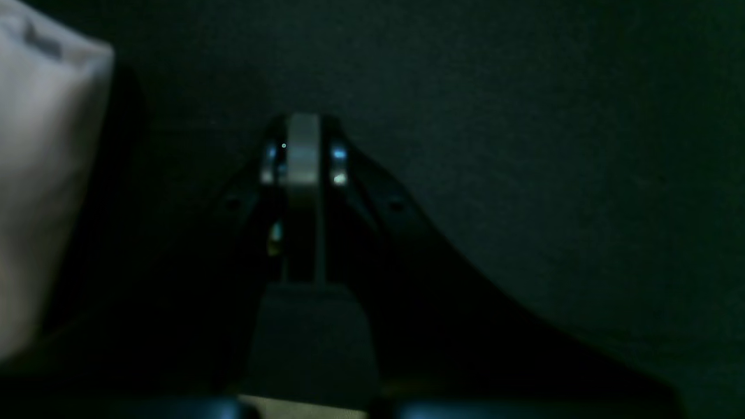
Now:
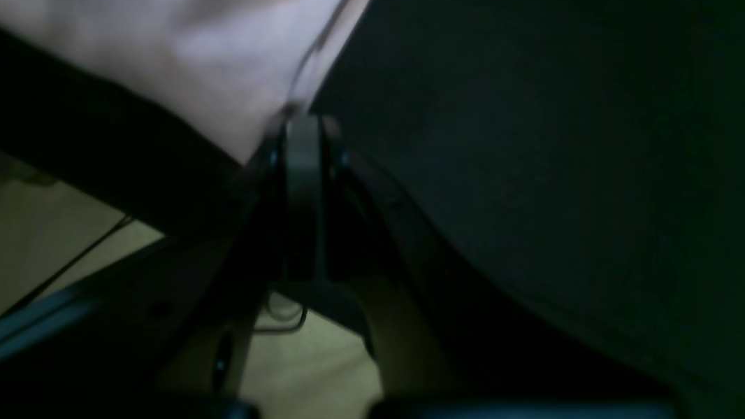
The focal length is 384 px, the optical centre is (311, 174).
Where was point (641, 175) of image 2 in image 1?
hidden
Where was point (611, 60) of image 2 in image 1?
[269, 69]
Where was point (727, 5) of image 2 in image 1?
out of view
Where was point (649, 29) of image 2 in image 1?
[289, 32]
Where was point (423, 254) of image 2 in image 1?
on the gripper
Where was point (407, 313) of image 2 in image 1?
on the gripper
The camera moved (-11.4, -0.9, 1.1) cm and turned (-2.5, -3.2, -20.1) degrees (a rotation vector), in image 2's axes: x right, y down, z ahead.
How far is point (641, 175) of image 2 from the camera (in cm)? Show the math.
Match in image 1: hidden, so can't triangulate
Depth by eye ≈ 16.0 cm
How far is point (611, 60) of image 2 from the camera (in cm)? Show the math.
Match in image 1: (269, 69)
Lens distortion: small
Corrected for the turn = (269, 69) rotated by (2.5, 3.2, 20.1) degrees = (332, 47)
Shift in x = 332 − 611 = -279 px
Pixels from centre = 332 − 311 = 21 px
Depth = (focal length × move right − pixels from centre × move ahead) / shift = (384 × (-11.4) − 21 × 1.1) / (-279) = (-4377.6 − 23.1) / (-279) = -4400.7 / (-279) = 15.8 cm
